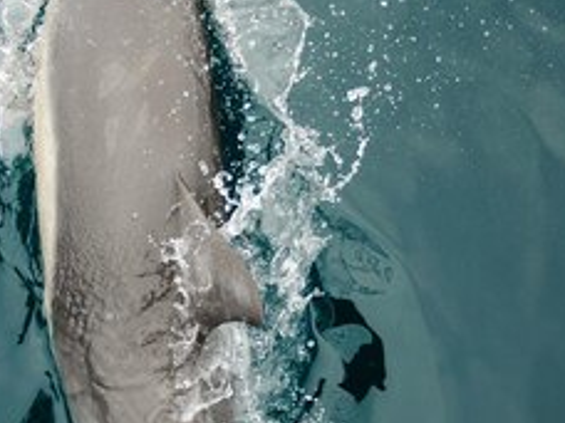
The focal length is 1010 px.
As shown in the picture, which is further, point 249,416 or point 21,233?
point 21,233

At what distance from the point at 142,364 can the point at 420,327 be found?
4.69 feet

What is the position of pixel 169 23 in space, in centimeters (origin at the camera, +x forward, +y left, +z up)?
(486, 54, 89)

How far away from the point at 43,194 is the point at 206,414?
4.84 feet

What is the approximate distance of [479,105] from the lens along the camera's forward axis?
5797mm

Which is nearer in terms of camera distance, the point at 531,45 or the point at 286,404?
the point at 286,404

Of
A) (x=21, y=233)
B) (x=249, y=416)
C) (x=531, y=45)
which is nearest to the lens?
(x=249, y=416)

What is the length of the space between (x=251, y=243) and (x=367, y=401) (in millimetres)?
957

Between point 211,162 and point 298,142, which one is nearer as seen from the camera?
point 211,162

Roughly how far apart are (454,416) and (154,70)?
206 centimetres

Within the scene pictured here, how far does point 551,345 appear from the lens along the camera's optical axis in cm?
485

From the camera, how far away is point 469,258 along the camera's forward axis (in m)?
5.12

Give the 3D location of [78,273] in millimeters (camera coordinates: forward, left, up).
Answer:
(4329, 890, -269)

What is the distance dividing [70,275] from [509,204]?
2345mm

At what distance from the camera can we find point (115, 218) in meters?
4.26

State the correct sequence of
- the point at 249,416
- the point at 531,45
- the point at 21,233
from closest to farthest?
the point at 249,416 → the point at 21,233 → the point at 531,45

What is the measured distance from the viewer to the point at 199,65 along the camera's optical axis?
4.78 m

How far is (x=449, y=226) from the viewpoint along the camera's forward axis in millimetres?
5235

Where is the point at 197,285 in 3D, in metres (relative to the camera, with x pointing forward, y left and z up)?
(3.94, 0.34, -0.29)

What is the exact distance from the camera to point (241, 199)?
15.8 feet

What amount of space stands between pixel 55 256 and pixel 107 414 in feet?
2.74

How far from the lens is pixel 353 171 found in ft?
17.6

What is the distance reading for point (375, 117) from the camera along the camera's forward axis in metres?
5.65
